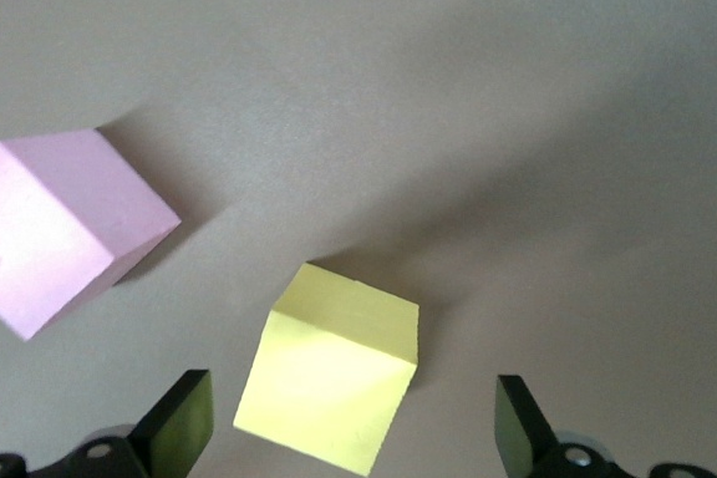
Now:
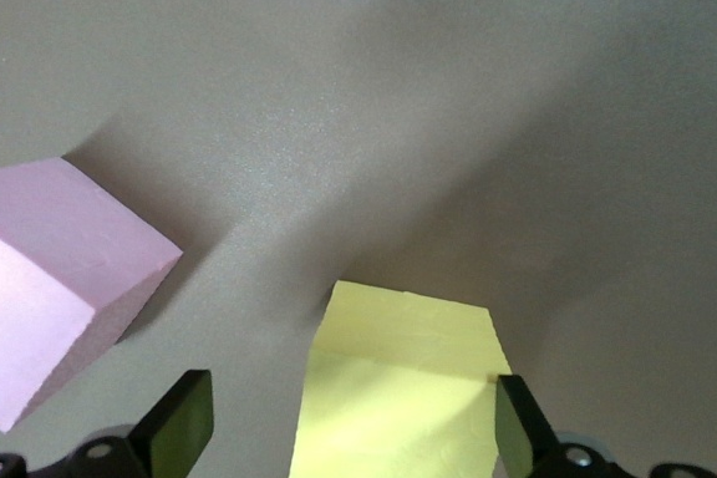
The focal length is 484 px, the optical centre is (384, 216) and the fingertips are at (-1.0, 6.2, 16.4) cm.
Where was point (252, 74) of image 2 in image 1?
[260, 91]
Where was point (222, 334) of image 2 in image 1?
[202, 292]
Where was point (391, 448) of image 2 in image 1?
[318, 394]
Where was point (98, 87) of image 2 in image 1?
[134, 79]
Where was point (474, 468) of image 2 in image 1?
[378, 420]
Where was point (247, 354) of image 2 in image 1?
[219, 311]
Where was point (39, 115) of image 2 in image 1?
[83, 92]
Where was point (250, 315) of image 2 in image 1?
[227, 281]
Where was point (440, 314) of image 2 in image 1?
[378, 302]
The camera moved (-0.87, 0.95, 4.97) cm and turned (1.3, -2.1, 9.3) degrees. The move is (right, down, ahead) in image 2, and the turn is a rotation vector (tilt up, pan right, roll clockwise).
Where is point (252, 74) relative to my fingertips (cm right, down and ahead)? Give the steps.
Same point in image 1: (260, 91)
Lens distortion: small
With the camera's turn undone = (260, 91) rotated by (-1.3, 2.1, -9.3) degrees = (262, 124)
Parallax in y = 124 − 74 = 50 px
Pixels from centre = 124 − 216 = -92 px
Depth = (focal length × move down − pixels from centre × move ahead) / parallax = (484 × 0.95 − (-92) × 4.97) / 50 = (459.8 − (-457.24)) / 50 = 917.04 / 50 = 18.3 cm
Right of the camera = (x − centre x) × depth / focal length = (252 − 384) × 18.3 / 484 = -5.0 cm
Down from the camera = (y − centre y) × depth / focal length = (74 − 216) × 18.3 / 484 = -5.4 cm
Offset = (right, down, depth) − fingertips = (-5.0, -5.4, 18.3) − (-1.0, 6.2, 16.4) = (-4.0, -11.6, 1.9) cm
Between the fingers? no
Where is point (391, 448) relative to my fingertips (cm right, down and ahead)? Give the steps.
Same point in image 1: (318, 394)
Lens distortion: small
With the camera's turn undone = (318, 394) rotated by (-1.3, 2.1, -9.3) degrees = (366, 413)
Parallax in y = 413 − 448 = -35 px
Pixels from centre = 413 − 216 = 197 px
Depth = (focal length × move down − pixels from centre × move ahead) / parallax = (484 × 0.95 − 197 × 4.97) / (-35) = (459.8 − 979.09) / (-35) = -519.29 / (-35) = 14.8 cm
Right of the camera = (x − centre x) × depth / focal length = (391 − 384) × 14.8 / 484 = 0.2 cm
Down from the camera = (y − centre y) × depth / focal length = (448 − 216) × 14.8 / 484 = 7.1 cm
Offset = (right, down, depth) − fingertips = (0.2, 7.1, 14.8) − (-1.0, 6.2, 16.4) = (1.2, 0.9, -1.6) cm
Between the fingers? yes
